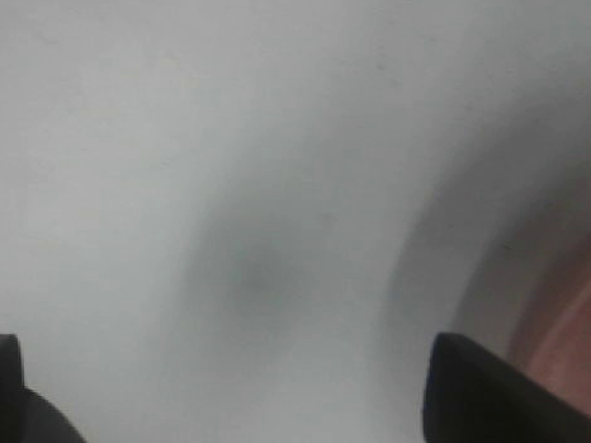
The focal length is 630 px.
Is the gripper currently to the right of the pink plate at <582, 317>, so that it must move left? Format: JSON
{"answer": false}
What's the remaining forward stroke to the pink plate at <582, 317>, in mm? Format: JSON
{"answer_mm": 72}
